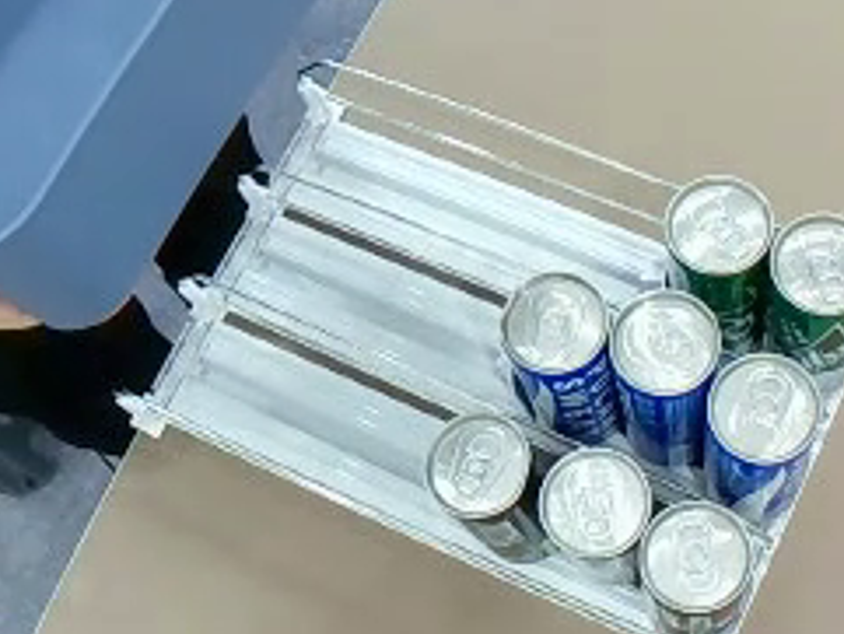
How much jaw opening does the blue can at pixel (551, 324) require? About 1.7in across.
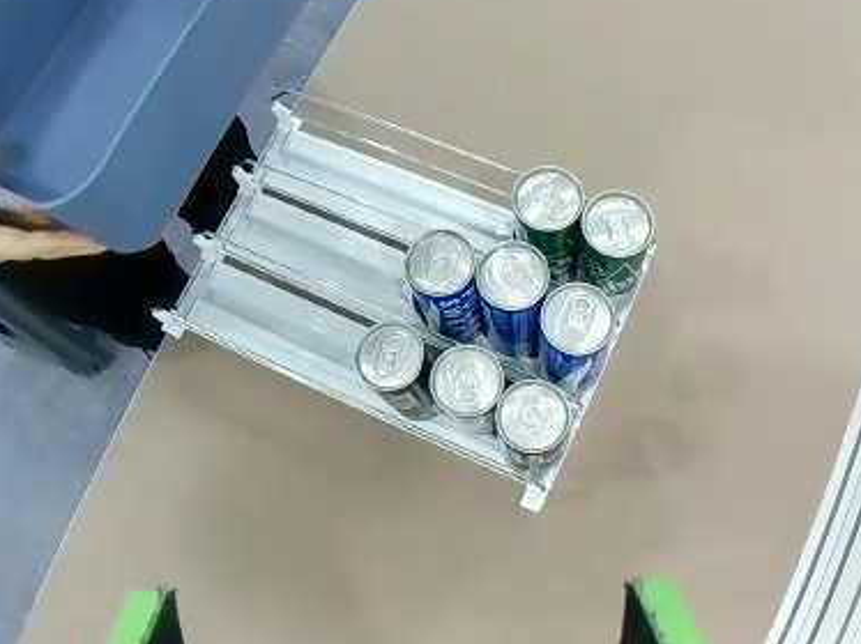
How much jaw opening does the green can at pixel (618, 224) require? About 1.9in across.
